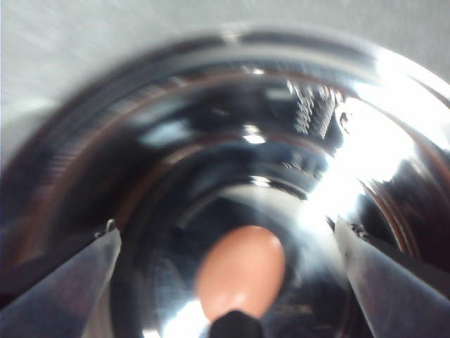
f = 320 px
I need to know whether the egg near (241, 271) is less than 0.8 inches from the hand's fingertips. -> No
